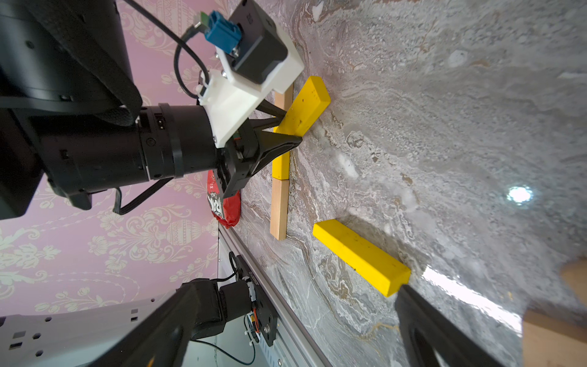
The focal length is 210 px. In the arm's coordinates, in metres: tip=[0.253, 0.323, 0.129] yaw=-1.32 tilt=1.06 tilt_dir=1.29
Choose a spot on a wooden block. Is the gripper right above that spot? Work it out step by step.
Wooden block: at (382, 270)
Spot straight below the gripper: (421, 250)
Gap right in the picture ≈ -0.016 m
Gap up in the picture ≈ -0.015 m
Picture right, in the arm's axes = (cos(yaw), sin(yaw)) = (cos(-1.32), sin(-1.32)) = (0.248, -0.969)
Picture up, in the arm's axes = (-sin(yaw), cos(yaw)) = (0.969, 0.248)
Move = gap right · picture right + gap up · picture up = -0.016 · (0.248, -0.969) + (-0.015) · (0.969, 0.248) = (-0.019, 0.012) m
Target = tip + move = (0.253, 0.323) + (-0.019, 0.012) = (0.234, 0.335) m
Length of the move = √((-0.019)² + 0.012²) = 0.022 m
Lined up (within 0.02 m)? 0.022 ≥ 0.02, so no
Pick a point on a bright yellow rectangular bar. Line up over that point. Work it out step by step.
Bright yellow rectangular bar: at (310, 103)
Spot straight below the gripper: (421, 250)
Gap right in the picture ≈ -0.087 m
Gap up in the picture ≈ 0.123 m
Picture right, in the arm's axes = (cos(yaw), sin(yaw)) = (cos(-1.32), sin(-1.32)) = (0.248, -0.969)
Picture up, in the arm's axes = (-sin(yaw), cos(yaw)) = (0.969, 0.248)
Move = gap right · picture right + gap up · picture up = -0.087 · (0.248, -0.969) + 0.123 · (0.969, 0.248) = (0.098, 0.115) m
Target = tip + move = (0.253, 0.323) + (0.098, 0.115) = (0.351, 0.438) m
Length of the move = √(0.098² + 0.115²) = 0.151 m
Lined up before moving (within 0.02 m)? 0.151 ≥ 0.02, so no
